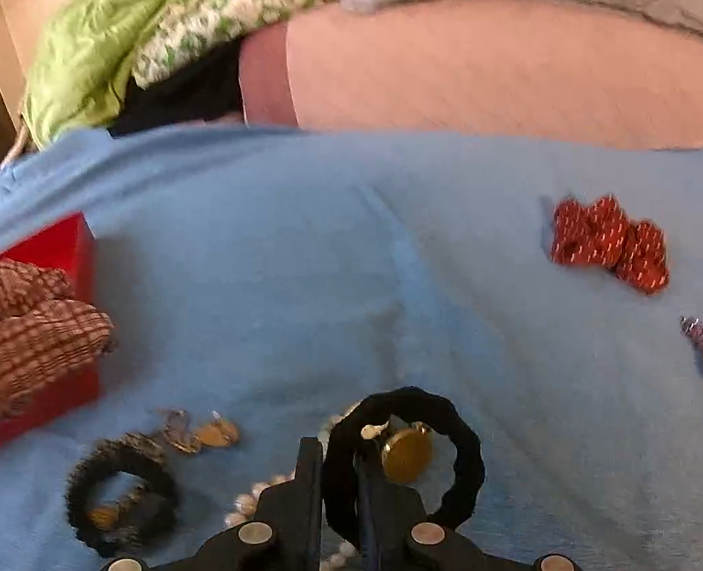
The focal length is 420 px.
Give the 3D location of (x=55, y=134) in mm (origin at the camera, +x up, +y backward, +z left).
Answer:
(294, -590, 524)

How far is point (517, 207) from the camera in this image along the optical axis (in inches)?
13.24

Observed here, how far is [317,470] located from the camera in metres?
0.097

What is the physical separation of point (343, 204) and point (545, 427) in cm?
25.3

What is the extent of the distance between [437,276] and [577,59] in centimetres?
41.0

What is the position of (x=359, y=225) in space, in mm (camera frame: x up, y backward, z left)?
(48, -336, -6)

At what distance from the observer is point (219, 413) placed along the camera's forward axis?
209 millimetres

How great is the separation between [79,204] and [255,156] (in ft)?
0.759

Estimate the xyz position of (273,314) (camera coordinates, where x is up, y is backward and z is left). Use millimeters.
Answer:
(-18, -266, 50)

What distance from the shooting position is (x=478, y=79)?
0.479 m

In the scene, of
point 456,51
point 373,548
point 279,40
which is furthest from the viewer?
point 279,40

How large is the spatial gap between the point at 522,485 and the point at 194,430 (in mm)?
166

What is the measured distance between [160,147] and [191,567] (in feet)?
1.914

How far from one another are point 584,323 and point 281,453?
0.191m

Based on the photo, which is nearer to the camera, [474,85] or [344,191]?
[344,191]

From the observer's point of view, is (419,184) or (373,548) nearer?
(373,548)

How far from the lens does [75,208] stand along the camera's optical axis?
1.431 feet

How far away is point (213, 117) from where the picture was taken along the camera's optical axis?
63.2cm

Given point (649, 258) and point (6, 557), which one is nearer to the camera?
point (6, 557)

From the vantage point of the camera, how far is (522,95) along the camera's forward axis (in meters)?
0.473

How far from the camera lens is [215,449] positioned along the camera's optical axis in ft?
0.630

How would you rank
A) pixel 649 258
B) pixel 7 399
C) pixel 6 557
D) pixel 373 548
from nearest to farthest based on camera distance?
pixel 373 548 < pixel 7 399 < pixel 6 557 < pixel 649 258

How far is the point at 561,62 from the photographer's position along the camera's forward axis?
1.446ft
